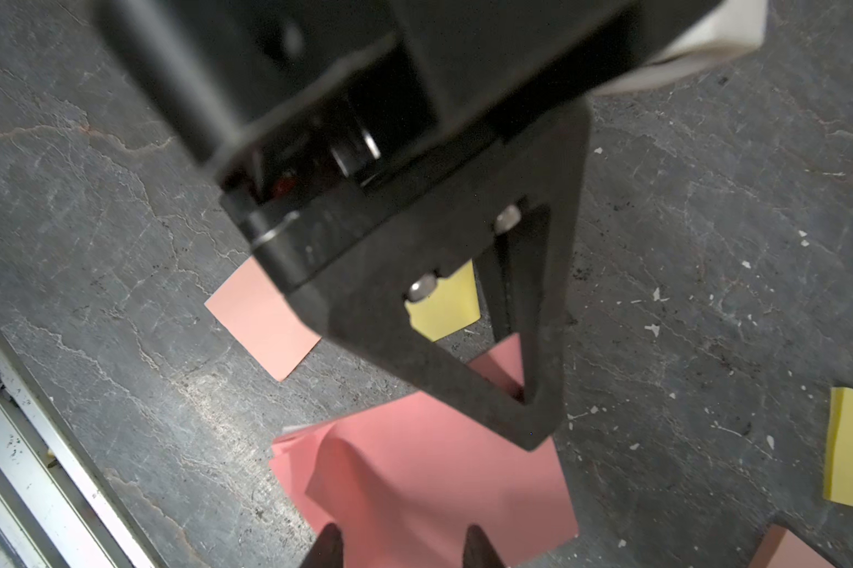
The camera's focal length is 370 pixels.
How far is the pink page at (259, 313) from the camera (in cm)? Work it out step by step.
True span ≈ 7.3 cm
Endpoints: (227, 279), (302, 359)
Apparent span = √((302 - 227)² + (359 - 279)²) = 110 px
Depth = focal length · true span / apparent span = 370 · 7.3 / 110 = 24.6 cm
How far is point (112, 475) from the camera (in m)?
0.242
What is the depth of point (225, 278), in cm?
25.9
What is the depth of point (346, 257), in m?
0.063
